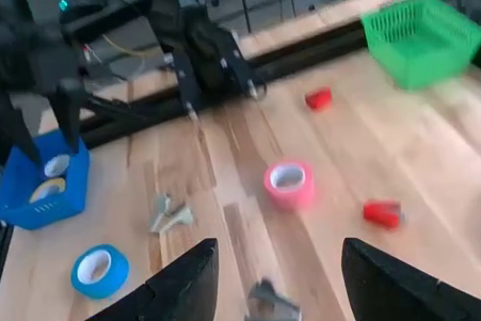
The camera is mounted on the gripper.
Q: tcp to the blue tape roll at <100, 267> along the approach axis, how far
A: 0.275 m
Q: tcp to the pink tape roll at <287, 180> along the approach axis, how far
A: 0.330 m
Q: Horizontal alignment with the blue tape roll at <100, 267> requires moving which way, left or right?
A: Left
Q: How far is the pink tape roll at <287, 180> displaced sideways from the gripper fingers?
A: Right 0.034 m
